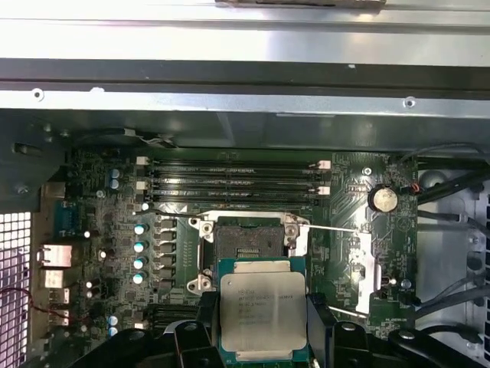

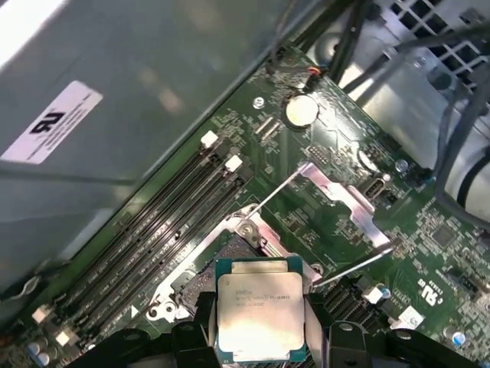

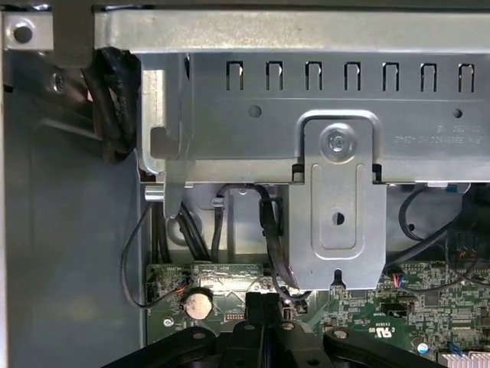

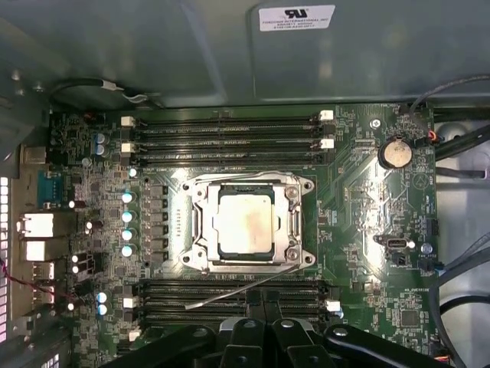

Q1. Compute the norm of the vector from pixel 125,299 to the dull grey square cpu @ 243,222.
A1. 0.103 m.

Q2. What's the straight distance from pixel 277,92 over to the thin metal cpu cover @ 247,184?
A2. 0.071 m.

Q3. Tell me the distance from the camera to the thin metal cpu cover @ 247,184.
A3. 0.233 m.

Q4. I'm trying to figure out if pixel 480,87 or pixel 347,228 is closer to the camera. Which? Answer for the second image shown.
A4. Pixel 480,87.

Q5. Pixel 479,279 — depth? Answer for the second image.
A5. 0.195 m.

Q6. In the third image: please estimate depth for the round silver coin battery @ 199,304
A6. 0.224 m.

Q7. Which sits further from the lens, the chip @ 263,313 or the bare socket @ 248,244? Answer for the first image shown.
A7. The bare socket.

